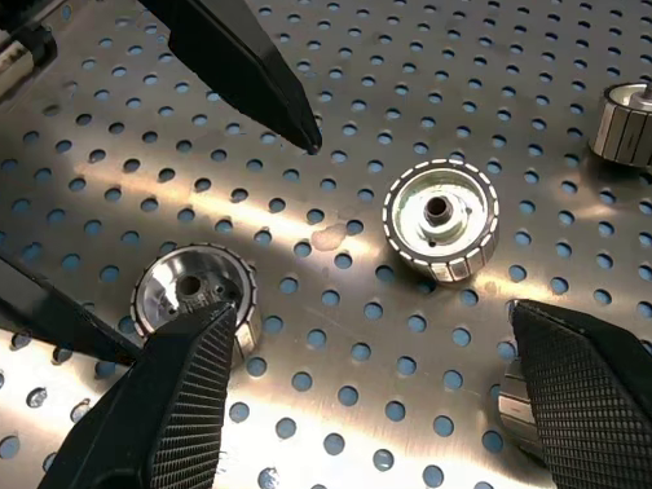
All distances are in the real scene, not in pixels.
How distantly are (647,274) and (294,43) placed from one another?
18.8 cm

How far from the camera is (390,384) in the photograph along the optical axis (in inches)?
6.73

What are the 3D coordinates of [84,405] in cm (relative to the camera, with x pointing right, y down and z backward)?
(-7.8, 5.2, -16.1)

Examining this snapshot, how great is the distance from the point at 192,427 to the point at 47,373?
119 mm

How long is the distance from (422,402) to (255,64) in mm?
118

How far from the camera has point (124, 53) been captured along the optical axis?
0.242 metres

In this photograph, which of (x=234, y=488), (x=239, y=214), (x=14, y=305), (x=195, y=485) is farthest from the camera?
(x=239, y=214)

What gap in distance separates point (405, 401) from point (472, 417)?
0.073ft

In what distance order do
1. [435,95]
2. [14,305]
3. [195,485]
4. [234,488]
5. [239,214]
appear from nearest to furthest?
1. [195,485]
2. [14,305]
3. [234,488]
4. [239,214]
5. [435,95]

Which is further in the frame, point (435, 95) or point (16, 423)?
point (435, 95)

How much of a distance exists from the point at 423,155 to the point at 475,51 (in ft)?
0.253

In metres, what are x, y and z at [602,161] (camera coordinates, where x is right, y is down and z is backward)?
(0.121, -0.037, -0.227)

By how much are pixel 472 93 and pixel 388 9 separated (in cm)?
7.0

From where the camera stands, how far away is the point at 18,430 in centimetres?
15.5

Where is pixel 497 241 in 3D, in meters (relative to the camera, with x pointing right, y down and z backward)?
(0.067, -0.001, -0.203)

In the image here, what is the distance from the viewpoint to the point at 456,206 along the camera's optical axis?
0.180 metres

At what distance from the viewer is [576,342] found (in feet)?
0.263

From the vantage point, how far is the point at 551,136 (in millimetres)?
234

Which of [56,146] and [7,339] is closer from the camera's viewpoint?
[7,339]

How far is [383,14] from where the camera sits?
0.271 m

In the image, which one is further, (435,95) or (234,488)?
(435,95)

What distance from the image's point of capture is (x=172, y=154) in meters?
0.215

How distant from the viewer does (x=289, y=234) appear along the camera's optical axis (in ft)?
0.652
